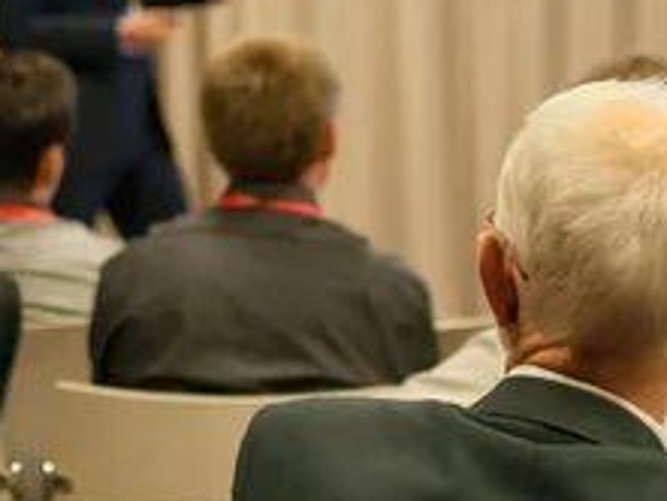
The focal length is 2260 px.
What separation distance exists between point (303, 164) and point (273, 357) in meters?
0.38

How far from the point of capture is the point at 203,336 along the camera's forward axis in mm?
3074

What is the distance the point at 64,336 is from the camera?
3346 mm

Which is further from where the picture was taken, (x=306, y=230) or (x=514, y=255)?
(x=306, y=230)

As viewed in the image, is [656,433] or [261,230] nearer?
[656,433]

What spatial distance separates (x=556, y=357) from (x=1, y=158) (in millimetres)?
2178

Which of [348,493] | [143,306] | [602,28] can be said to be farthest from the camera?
[602,28]

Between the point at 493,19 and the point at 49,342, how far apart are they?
11.0ft

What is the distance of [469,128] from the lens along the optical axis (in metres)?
6.56

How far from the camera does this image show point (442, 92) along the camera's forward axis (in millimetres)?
6559

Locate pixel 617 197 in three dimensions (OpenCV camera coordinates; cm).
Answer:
(19, -4, 155)

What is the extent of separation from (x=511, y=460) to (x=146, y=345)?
168cm

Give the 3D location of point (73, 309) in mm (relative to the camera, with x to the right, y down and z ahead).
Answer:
(-417, 94, 3644)

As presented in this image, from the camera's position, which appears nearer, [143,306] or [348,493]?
[348,493]

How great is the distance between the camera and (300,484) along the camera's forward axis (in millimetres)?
1501

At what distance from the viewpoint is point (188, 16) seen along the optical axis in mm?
6618

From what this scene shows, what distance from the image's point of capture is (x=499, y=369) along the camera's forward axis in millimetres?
2374

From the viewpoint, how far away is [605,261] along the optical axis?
1.54 metres

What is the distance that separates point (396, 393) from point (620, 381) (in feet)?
3.14

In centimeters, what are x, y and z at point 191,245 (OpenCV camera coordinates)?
(-20, -1, 312)

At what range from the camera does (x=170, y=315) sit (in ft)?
10.1

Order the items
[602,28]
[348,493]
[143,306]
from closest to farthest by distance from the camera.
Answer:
1. [348,493]
2. [143,306]
3. [602,28]

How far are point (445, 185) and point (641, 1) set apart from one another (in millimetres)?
781
